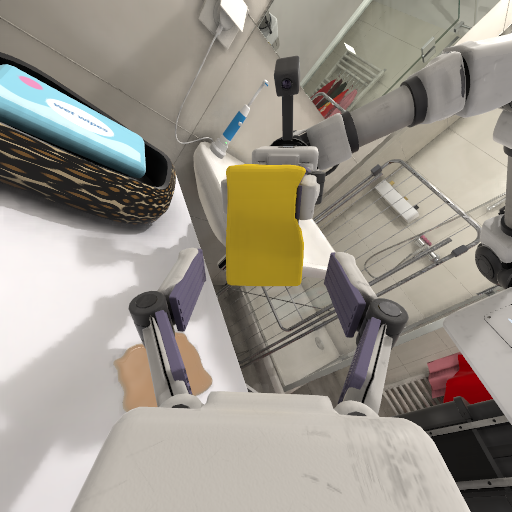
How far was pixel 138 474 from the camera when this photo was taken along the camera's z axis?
4.0 centimetres

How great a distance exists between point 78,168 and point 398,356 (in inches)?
78.70

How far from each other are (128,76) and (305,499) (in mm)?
719

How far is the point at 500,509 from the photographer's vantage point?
36.1 cm

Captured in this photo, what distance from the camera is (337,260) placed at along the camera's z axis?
12.6 cm

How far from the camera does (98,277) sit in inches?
8.29

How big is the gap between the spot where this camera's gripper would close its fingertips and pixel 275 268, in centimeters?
3.5

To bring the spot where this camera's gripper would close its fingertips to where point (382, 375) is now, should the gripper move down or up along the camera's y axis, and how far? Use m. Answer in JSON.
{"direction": "down", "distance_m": 0.032}

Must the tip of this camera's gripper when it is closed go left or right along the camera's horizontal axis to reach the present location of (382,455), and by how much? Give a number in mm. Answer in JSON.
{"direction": "right", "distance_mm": 19}

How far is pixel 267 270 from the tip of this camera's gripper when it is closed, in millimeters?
34

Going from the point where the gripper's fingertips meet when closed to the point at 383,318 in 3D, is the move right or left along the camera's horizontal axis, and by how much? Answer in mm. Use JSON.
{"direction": "right", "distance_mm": 46}

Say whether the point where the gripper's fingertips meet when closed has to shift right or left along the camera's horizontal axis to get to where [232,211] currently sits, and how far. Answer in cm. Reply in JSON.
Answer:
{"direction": "left", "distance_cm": 2.2}

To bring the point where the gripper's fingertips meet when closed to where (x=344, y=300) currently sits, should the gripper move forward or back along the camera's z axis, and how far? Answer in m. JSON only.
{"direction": "back", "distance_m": 0.025}

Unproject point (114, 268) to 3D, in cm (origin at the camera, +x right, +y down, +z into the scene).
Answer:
(-14.6, 1.3, 22.7)

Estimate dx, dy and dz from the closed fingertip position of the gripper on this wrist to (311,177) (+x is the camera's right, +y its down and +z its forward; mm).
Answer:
(38, -71, 36)

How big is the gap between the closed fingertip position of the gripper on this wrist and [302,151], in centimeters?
15.5

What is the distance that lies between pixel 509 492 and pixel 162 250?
0.68 meters

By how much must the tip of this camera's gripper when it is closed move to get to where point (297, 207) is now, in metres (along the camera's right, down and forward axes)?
(0.024, -0.045, 0.021)

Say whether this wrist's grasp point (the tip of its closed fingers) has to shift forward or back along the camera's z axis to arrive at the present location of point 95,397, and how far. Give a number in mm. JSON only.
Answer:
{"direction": "forward", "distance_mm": 22}

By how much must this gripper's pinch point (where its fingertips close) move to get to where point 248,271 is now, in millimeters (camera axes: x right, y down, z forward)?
(-12, 2, 34)
